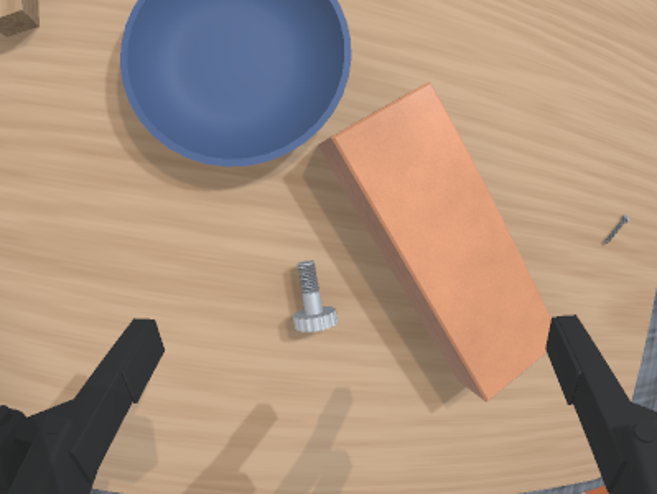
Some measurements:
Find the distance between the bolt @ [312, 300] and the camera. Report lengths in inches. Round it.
I'd say 8 in.
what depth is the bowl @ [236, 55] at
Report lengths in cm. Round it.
About 20 cm from the camera.
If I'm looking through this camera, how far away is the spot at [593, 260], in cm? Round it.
Somewhere near 25 cm.
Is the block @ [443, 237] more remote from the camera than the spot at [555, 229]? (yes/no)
no
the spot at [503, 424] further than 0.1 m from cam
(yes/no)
yes
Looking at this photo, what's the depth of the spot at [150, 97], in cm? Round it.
19 cm or so.
